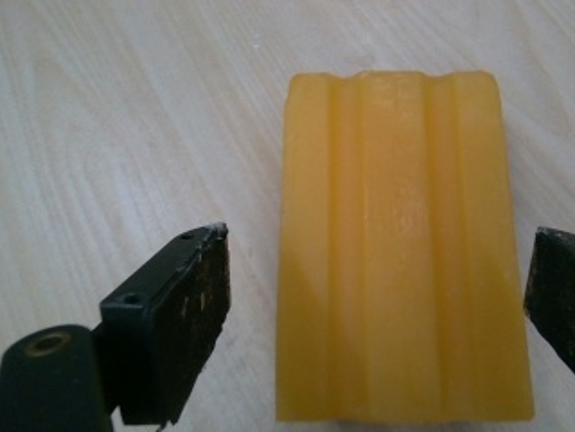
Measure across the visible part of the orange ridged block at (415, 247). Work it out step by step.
Actual size ~ 7.1 cm
Edges: (281, 247), (514, 247)
Apparent size = 514 - 281 = 233 px
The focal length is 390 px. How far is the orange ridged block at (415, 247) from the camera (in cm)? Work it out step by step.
Distance = focal length * actual size / apparent size = 390 * 7.1 / 233 = 11.9 cm
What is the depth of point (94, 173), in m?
0.156
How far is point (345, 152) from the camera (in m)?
0.126
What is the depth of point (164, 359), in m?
0.066
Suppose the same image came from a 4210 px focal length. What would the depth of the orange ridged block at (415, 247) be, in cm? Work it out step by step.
Distance = focal length * actual size / apparent size = 4210 * 7.1 / 233 = 128.3 cm
